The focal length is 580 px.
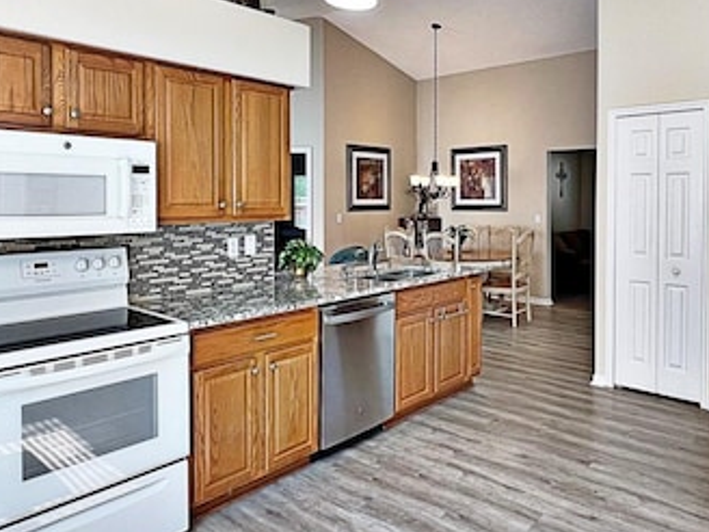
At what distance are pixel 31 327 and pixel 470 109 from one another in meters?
7.28

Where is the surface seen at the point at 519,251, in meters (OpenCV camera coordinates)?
(2.21, -0.23, 7.70)

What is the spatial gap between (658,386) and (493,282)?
11.2 ft

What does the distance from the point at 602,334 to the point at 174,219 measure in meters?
3.28

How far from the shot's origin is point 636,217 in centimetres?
421

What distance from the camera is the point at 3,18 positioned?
224 cm

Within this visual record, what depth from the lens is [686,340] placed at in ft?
13.3

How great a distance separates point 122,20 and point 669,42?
3.53m

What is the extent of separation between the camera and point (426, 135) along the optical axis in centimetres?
913

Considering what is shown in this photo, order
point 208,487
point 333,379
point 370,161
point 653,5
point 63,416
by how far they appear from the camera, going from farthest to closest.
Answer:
point 370,161 → point 653,5 → point 333,379 → point 208,487 → point 63,416

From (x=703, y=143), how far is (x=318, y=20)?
533cm

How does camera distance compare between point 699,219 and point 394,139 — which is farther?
point 394,139

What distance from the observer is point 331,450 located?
3.44 m

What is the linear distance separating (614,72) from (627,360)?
214 centimetres

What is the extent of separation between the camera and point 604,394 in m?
4.35

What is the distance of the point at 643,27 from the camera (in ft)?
13.0

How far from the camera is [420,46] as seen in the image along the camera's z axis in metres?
8.05

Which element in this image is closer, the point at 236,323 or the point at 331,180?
the point at 236,323

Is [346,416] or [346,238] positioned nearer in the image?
[346,416]

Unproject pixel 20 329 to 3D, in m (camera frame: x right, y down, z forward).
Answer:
(-1.35, 0.24, 2.46)

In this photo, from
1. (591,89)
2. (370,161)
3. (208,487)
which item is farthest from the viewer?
(370,161)

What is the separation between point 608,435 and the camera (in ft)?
11.8

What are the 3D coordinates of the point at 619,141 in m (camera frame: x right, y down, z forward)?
(1.98, -0.95, 4.22)
